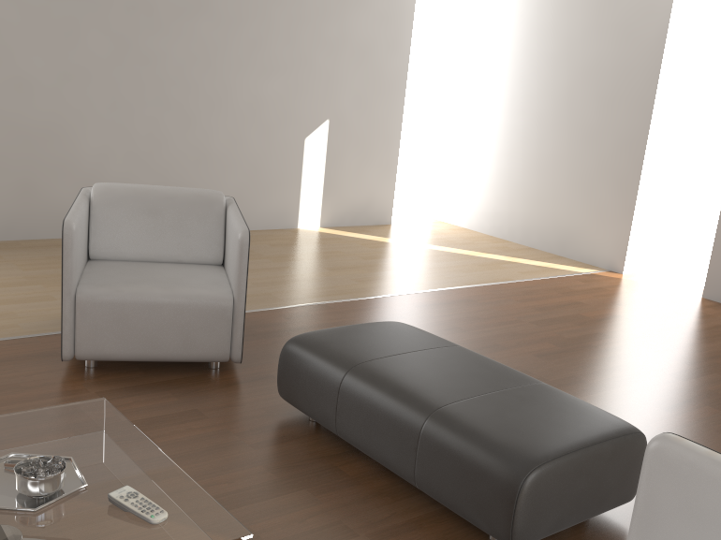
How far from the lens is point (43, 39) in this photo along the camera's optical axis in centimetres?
555

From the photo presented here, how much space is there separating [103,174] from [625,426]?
444 centimetres

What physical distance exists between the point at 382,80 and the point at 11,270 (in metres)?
3.67

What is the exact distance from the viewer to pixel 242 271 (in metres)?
3.58

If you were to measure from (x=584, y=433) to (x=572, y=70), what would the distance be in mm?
4981

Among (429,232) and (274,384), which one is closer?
(274,384)

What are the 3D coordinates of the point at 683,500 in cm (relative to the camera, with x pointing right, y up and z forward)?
(70, -50, 177)

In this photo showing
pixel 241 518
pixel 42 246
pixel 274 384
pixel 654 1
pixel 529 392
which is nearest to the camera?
pixel 241 518

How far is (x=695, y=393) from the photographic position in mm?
4061

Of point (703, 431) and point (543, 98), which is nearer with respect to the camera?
point (703, 431)

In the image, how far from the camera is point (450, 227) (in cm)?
797

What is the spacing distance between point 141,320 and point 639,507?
2301mm

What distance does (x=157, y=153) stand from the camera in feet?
20.4

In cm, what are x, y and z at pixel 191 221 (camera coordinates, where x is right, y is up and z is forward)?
(-82, 24, 408)

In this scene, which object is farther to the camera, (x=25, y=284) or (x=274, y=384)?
(x=25, y=284)

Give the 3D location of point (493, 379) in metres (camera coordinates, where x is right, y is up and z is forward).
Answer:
(0.48, -0.39, 2.96)

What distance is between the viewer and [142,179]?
6.20 m

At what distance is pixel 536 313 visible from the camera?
17.1ft

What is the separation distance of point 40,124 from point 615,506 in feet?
14.9

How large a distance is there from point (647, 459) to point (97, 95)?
4.98 m

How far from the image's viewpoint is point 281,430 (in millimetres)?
3190

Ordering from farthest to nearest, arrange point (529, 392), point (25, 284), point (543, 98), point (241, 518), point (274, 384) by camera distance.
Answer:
point (543, 98) → point (25, 284) → point (274, 384) → point (529, 392) → point (241, 518)

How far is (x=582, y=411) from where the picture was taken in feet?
9.06
